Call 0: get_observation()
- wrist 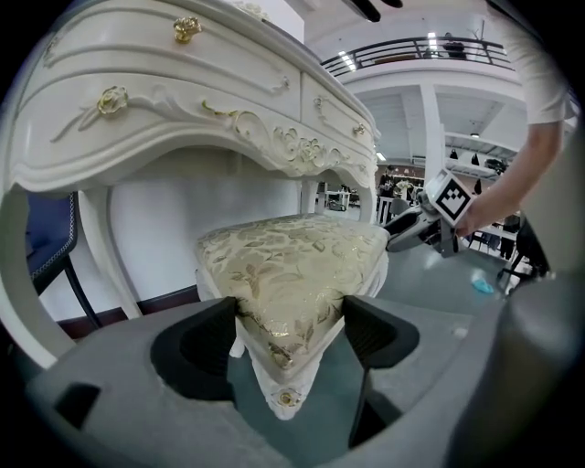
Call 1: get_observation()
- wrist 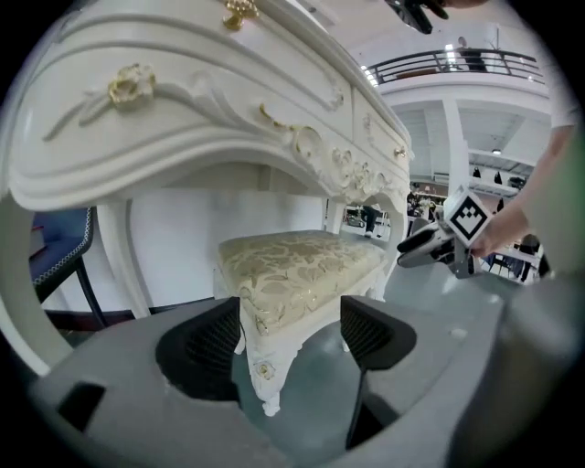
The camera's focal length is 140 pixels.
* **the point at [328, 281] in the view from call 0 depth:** 3.7in
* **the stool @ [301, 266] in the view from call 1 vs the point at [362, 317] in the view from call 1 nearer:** the point at [362, 317] in the view from call 1
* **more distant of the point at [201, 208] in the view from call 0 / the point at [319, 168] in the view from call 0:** the point at [201, 208] in the view from call 0
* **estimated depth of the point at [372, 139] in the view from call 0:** 15.5in
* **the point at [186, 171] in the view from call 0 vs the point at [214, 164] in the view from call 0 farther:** the point at [214, 164] in the view from call 0
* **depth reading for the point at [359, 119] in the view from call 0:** 12.3in
